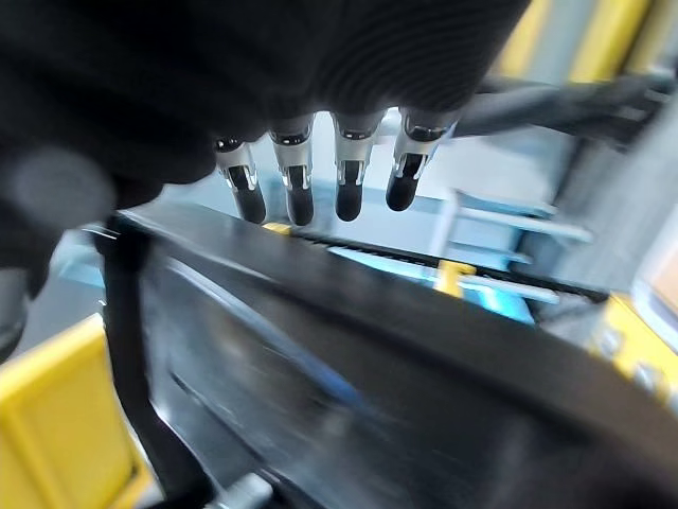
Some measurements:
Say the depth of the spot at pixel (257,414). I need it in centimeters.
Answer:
Roughly 18.9 centimeters from the viewpoint.
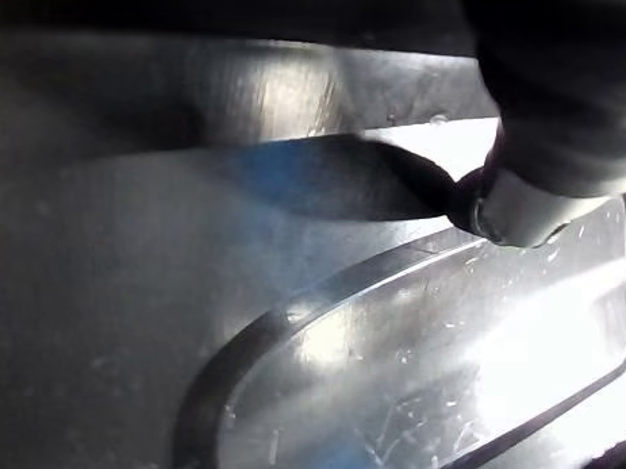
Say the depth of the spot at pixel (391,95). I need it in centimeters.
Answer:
Roughly 10.1 centimeters from the viewpoint.
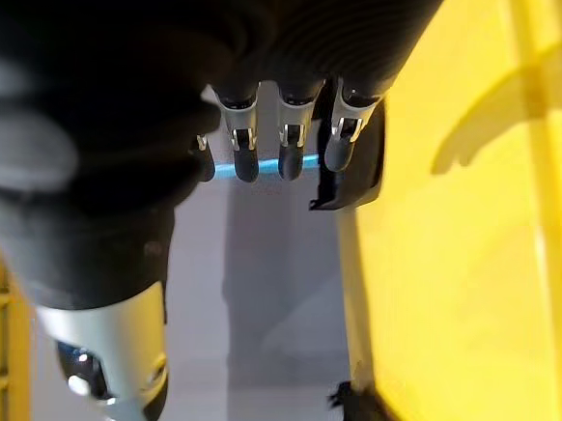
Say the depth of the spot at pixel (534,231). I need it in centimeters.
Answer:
Roughly 16.3 centimeters from the viewpoint.
